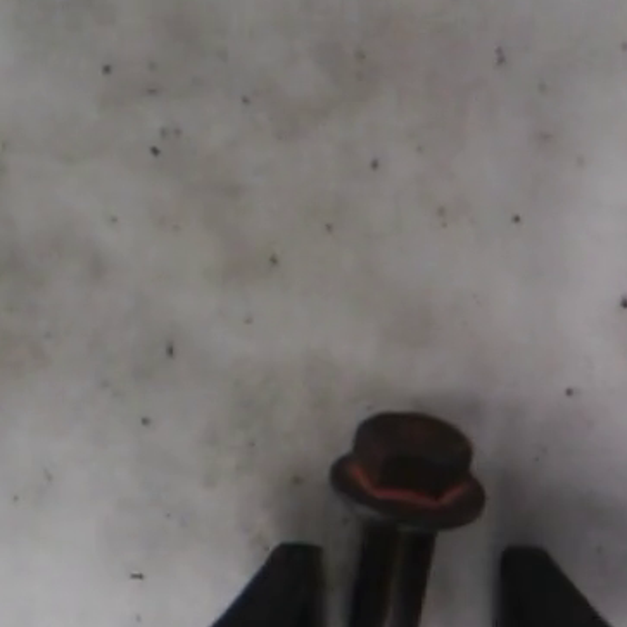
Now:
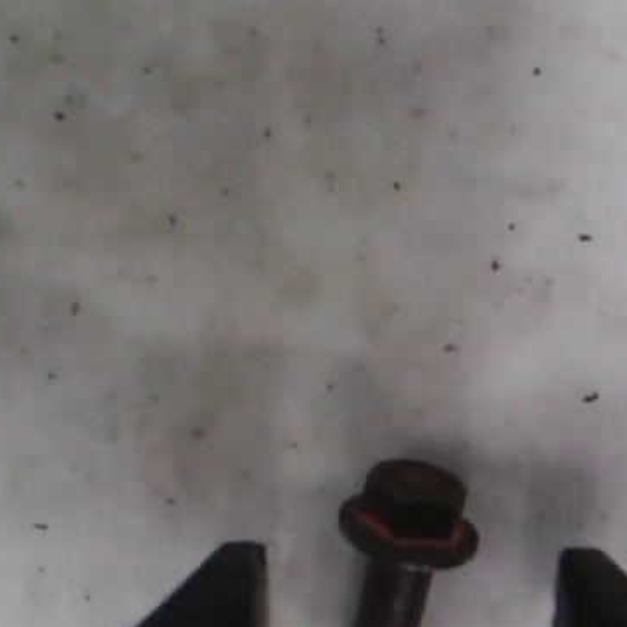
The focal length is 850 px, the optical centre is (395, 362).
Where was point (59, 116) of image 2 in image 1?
[154, 150]
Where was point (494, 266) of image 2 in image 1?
[625, 305]
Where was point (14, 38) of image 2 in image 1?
[106, 69]
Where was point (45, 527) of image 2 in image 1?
[141, 577]
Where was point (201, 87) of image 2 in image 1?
[303, 115]
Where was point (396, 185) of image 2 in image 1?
[516, 218]
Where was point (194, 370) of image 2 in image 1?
[294, 416]
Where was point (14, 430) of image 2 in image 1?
[109, 478]
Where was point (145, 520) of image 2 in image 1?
[244, 572]
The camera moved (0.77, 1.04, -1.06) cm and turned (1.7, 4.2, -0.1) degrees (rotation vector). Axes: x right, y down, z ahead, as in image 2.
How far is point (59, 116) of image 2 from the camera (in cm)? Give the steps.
Same point in image 1: (154, 150)
Lens distortion: small
With the camera's turn undone = (154, 150) rotated by (-1.7, -4.2, 0.1) degrees = (87, 171)
Disparity in y = 171 - 116 = 55 px
Pixels from centre = 171 - 362 = -191 px
Depth = (focal length × move down - pixels from centre × move ahead) / disparity = (850 × 1.04 - (-191) × (-1.06)) / 55 = (884 - 202.46) / 55 = 681.54 / 55 = 12.4 cm
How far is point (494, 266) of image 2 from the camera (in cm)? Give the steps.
Same point in image 1: (625, 305)
Lens distortion: small
With the camera's turn undone = (625, 305) rotated by (-1.7, -4.2, 0.1) degrees = (559, 331)
Disparity in x = 559 - 494 = 65 px
Pixels from centre = 559 - 395 = 164 px
Depth = (focal length × move right - pixels from centre × move ahead) / disparity = (850 × 0.77 - 164 × (-1.06)) / 65 = (654.5 - (-173.84)) / 65 = 828.34 / 65 = 12.7 cm
